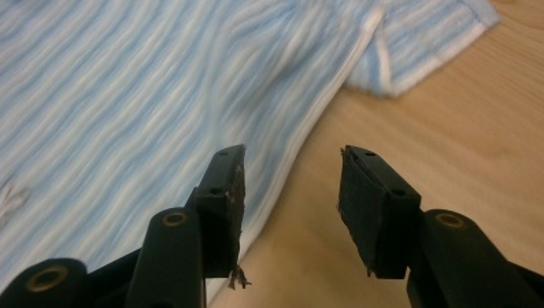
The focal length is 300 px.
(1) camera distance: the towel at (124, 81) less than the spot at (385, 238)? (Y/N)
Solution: N
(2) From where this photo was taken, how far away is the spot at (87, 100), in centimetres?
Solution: Approximately 18.6 centimetres
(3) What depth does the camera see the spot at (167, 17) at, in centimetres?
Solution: Approximately 19.9 centimetres
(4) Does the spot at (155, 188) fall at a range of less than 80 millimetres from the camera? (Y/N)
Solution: N
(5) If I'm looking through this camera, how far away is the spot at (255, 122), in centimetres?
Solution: Approximately 18.0 centimetres
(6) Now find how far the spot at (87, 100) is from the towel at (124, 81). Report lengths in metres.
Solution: Approximately 0.026 metres
